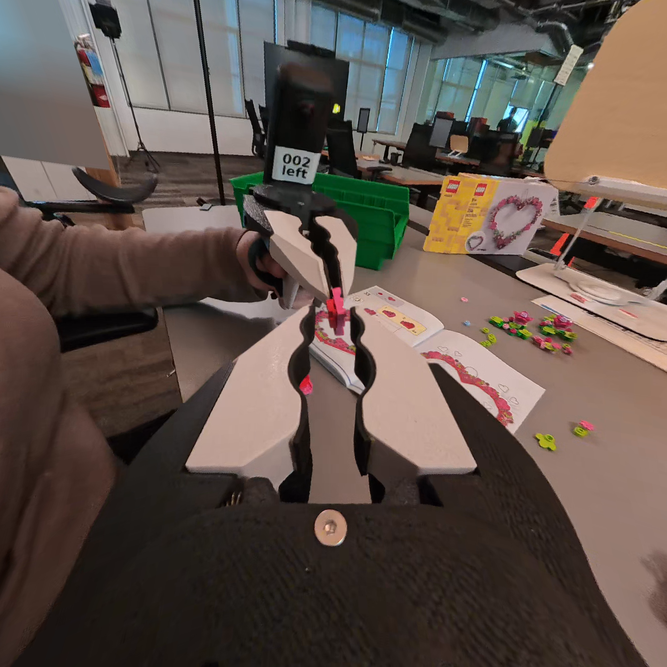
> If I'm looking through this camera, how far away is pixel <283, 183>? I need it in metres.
0.257 metres
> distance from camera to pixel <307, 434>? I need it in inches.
8.1 inches
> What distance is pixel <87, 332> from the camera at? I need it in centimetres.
31.6 centimetres
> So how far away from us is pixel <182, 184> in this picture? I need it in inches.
155.2 inches
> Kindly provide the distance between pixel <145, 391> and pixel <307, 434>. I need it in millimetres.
1243 millimetres
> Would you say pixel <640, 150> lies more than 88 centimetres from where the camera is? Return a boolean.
false
